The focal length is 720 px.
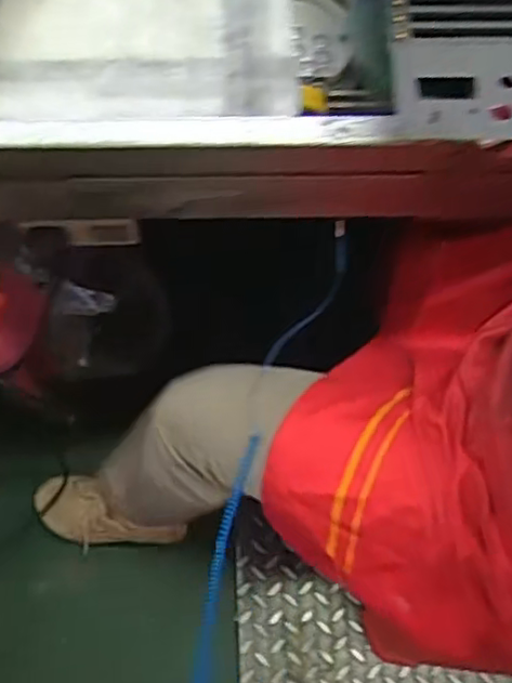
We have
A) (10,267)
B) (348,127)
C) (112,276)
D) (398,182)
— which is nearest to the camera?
(348,127)

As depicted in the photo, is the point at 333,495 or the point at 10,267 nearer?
the point at 333,495

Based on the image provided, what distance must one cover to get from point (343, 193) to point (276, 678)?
2.610 ft

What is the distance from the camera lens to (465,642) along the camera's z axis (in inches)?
23.03

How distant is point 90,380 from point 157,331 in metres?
0.131

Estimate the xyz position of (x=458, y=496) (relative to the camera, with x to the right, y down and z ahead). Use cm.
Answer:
(15.4, 11.6, 55.5)

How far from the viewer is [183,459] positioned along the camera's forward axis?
27.62 inches

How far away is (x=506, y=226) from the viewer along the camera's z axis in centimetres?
62.2

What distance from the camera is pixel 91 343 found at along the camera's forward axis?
1087 mm

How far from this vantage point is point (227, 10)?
19.76 inches

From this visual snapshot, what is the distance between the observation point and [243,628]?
1.076m

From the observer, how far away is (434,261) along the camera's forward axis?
2.171 ft

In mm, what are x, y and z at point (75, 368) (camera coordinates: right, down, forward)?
(-274, 39, 1086)

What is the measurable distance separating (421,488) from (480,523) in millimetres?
50

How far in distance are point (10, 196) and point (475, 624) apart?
0.479 meters

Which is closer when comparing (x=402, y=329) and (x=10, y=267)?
(x=402, y=329)

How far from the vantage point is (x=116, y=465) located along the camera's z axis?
2.853 feet

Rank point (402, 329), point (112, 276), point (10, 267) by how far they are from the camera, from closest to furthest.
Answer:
point (402, 329), point (10, 267), point (112, 276)

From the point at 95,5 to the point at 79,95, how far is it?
77 millimetres

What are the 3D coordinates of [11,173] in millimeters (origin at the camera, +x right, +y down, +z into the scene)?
(-171, -118, 491)

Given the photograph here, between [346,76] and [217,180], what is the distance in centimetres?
14.7

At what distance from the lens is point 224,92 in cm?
48.0

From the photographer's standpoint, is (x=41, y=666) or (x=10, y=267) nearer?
(x=10, y=267)
